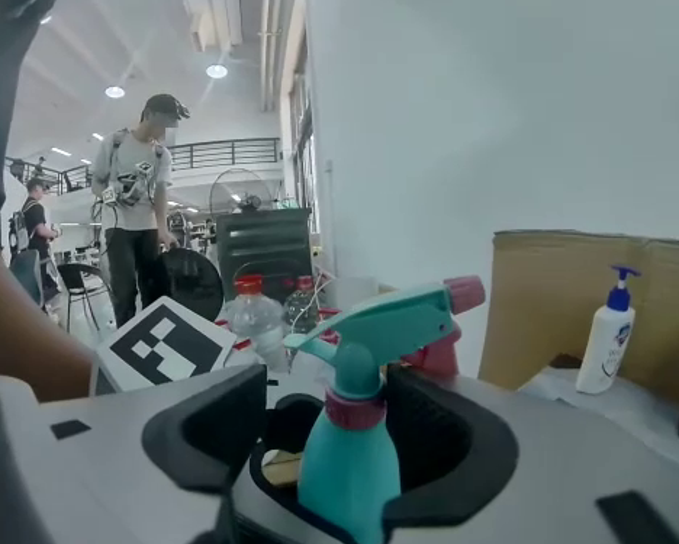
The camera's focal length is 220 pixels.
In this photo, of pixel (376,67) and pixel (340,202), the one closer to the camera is pixel (376,67).
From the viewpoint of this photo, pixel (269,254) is 42.6 inches away.
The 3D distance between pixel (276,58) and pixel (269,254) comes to 196.3 inches.
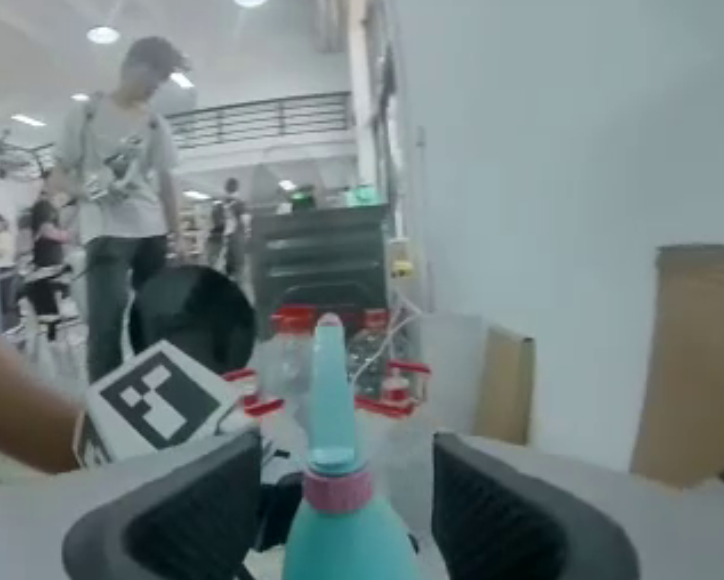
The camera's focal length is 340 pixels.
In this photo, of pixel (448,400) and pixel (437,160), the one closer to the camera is pixel (448,400).
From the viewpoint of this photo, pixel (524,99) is 24.4 inches away.
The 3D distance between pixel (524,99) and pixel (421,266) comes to 40.5 inches.
